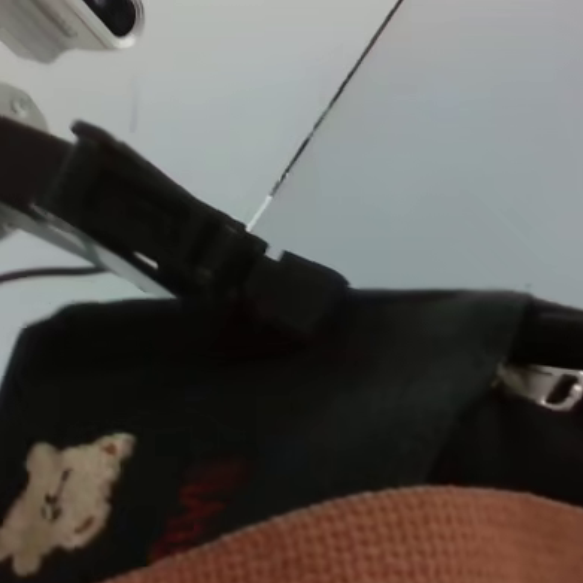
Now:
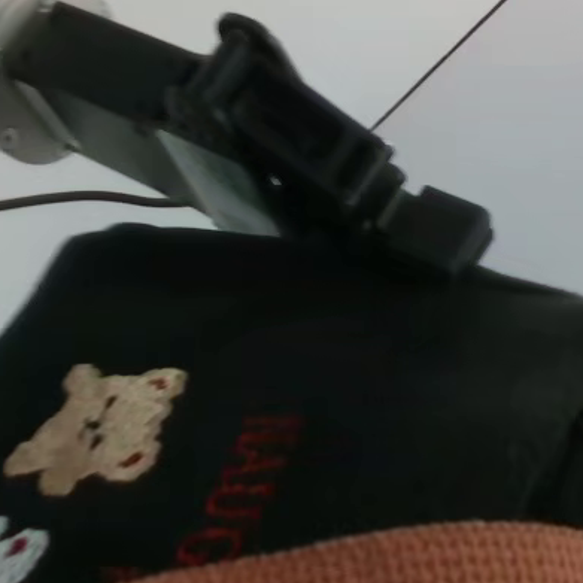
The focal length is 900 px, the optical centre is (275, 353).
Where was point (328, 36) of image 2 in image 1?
[281, 22]
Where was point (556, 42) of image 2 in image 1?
out of view
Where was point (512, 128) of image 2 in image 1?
[474, 66]
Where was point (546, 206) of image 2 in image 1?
[519, 133]
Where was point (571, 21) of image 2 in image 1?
out of view
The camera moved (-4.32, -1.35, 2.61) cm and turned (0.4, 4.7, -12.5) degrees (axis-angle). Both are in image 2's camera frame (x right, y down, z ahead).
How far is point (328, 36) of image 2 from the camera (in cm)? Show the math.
Same point in image 1: (281, 22)
Lens distortion: small
With the camera's turn undone = (281, 22) rotated by (-0.4, -4.7, 12.5) degrees = (278, 30)
Shift in x = 278 − 328 = -50 px
Pixels from centre = 278 − 275 = 3 px
Depth = (focal length × move right − pixels from centre × move ahead) ÷ shift = (900 × (-4.32) − 3 × 2.61) ÷ (-50) = (-3888 − 7.83) ÷ (-50) = -3895.83 ÷ (-50) = 77.9 cm
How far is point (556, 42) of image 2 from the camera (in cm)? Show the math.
Same point in image 1: out of view, so can't triangulate
Depth by eye ≈ 76.4 cm
